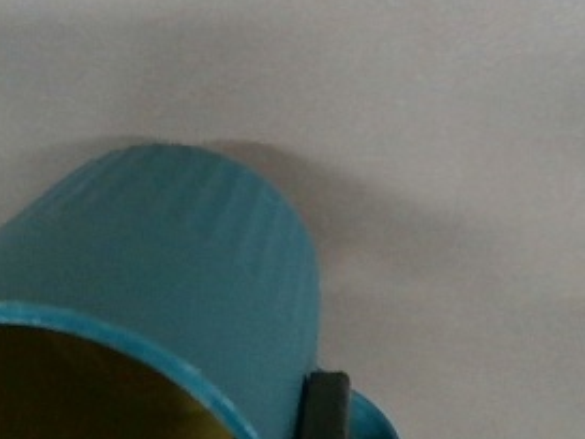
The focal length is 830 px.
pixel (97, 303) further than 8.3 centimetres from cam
Yes.
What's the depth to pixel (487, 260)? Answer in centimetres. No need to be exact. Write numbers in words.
Twenty-four centimetres.
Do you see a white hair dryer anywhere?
No.
